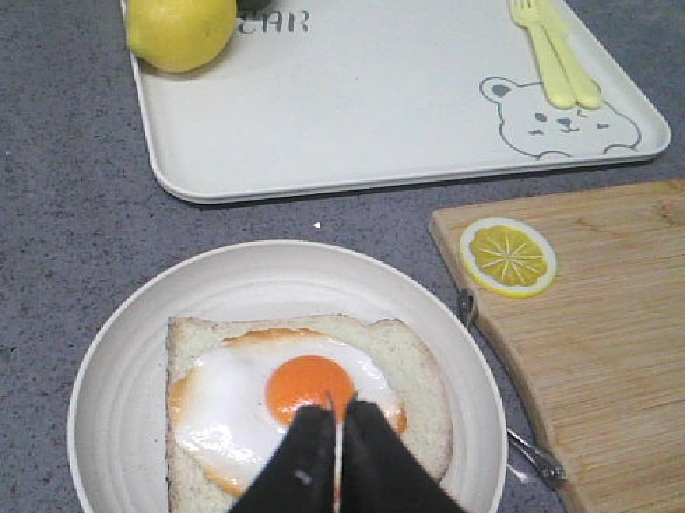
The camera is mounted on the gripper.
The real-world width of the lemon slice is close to 59 mm.
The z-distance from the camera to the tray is 486 mm.
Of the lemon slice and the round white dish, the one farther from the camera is the lemon slice.
